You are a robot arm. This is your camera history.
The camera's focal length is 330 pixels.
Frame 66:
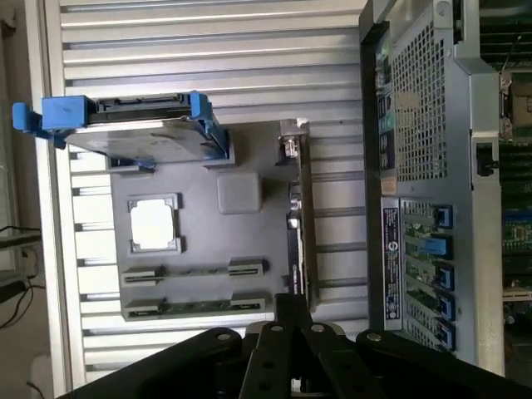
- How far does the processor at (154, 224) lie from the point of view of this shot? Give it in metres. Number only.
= 0.34
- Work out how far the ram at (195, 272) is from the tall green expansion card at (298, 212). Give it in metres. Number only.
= 0.14
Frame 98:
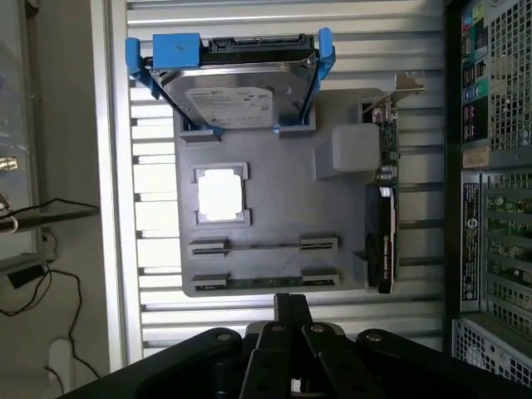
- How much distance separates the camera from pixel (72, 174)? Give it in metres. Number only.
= 1.17
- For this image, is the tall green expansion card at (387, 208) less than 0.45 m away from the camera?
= Yes.
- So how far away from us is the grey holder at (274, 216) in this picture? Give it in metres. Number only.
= 0.34
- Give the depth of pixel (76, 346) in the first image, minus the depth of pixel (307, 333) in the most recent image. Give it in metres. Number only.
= 0.26
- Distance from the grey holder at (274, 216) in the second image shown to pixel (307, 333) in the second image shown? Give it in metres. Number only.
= 0.23
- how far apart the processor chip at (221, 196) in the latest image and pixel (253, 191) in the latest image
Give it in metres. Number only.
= 0.03
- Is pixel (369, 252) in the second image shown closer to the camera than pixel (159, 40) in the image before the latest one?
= Yes.
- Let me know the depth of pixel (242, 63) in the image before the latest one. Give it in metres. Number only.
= 0.36
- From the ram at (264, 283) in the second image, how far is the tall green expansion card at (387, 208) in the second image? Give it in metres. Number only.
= 0.15
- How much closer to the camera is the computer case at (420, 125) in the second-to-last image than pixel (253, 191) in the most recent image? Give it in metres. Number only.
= 0.08
